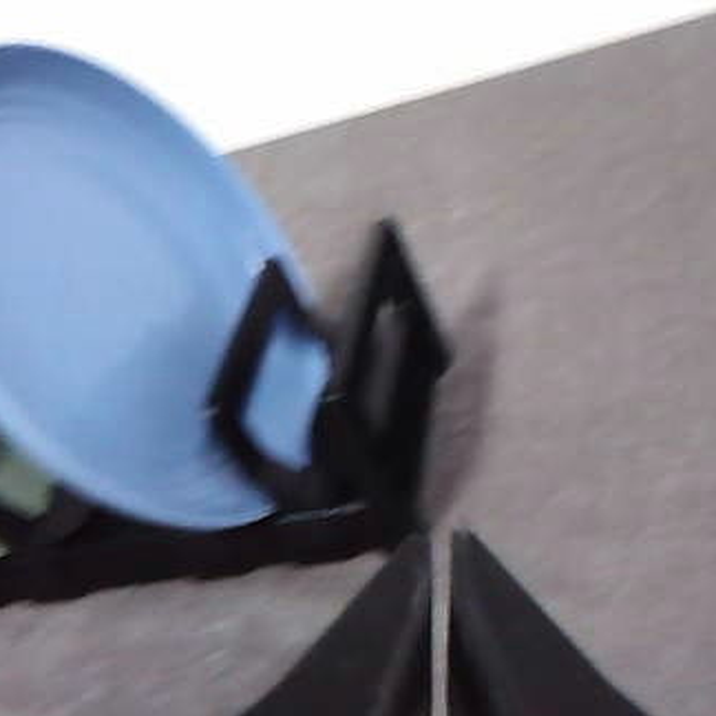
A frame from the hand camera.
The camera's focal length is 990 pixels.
Determine if the blue plate located at (89, 275) is positioned left of the end effector.
Yes
How far from the camera would you say the blue plate located at (89, 275) is?
About 38.5 cm
